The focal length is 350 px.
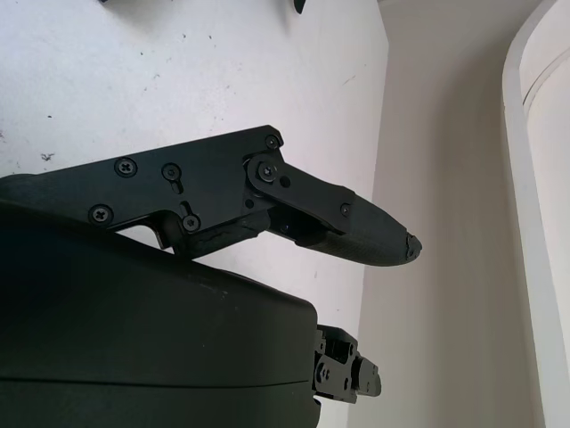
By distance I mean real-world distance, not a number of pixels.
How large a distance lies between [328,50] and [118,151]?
1.334 ft

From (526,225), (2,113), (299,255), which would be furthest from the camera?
(526,225)

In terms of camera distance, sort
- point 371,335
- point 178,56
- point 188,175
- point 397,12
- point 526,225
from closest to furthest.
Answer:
point 188,175 < point 178,56 < point 526,225 < point 371,335 < point 397,12

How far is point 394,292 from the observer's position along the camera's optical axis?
0.83m

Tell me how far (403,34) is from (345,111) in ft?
2.60

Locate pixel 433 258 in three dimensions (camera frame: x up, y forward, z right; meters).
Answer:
(-0.102, 0.822, 0.332)

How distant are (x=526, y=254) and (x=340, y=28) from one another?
0.48m

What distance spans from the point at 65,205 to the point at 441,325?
820mm

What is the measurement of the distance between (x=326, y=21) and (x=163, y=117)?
1.257 feet

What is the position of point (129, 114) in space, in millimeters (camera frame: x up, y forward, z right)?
(61, 214, -100)

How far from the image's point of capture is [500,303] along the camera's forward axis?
722mm

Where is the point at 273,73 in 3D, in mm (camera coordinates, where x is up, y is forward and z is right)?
(150, 372, -20)

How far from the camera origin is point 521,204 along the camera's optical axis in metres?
0.61

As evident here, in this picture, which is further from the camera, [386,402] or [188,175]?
[386,402]

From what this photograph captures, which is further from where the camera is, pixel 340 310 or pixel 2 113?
pixel 340 310

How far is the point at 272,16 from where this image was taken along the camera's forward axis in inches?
14.80

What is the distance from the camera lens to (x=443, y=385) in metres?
0.71

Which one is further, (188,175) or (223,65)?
(223,65)

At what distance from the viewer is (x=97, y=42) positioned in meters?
0.20

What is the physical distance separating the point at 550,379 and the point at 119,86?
62.0cm

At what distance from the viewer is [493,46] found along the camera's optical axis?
98.6 cm

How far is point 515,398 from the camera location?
25.64 inches

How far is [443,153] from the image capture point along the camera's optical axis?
0.92 meters
